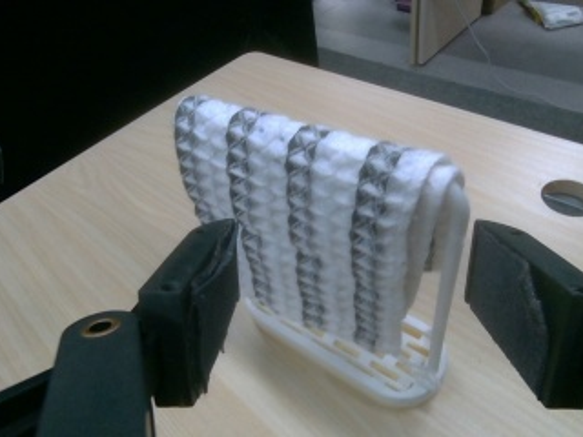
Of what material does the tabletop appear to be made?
Light-coloured wood or wood laminate
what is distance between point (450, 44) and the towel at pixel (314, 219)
76.6 inches.
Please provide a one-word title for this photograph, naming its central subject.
Towel
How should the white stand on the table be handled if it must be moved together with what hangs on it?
Grasp it gently by its base and keep it upright so that the draped cloth does not slip off.
